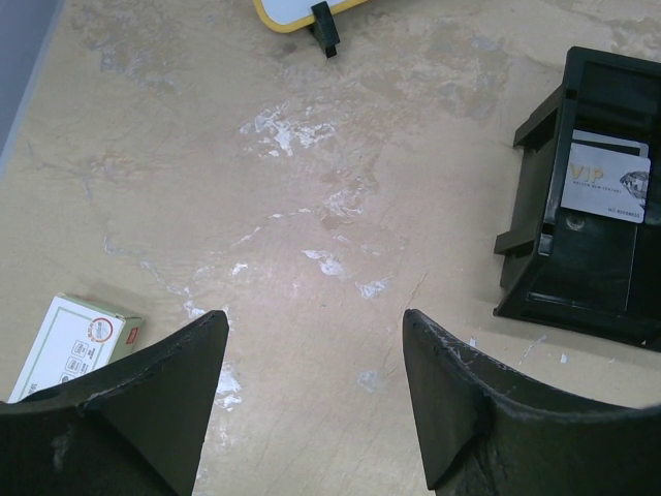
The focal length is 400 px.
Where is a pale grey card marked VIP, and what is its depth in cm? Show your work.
Location: (606, 181)
Opposite edges: (600, 214), (613, 152)
Apparent size = sqrt((613 - 600)^2 + (214 - 152)^2) = 63 px
Actual size ≈ 5.2 cm
Depth = focal length * actual size / apparent size = 400 * 5.2 / 63 = 33.0 cm
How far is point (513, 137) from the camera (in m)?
0.33
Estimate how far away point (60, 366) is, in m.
0.28
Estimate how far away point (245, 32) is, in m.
0.35
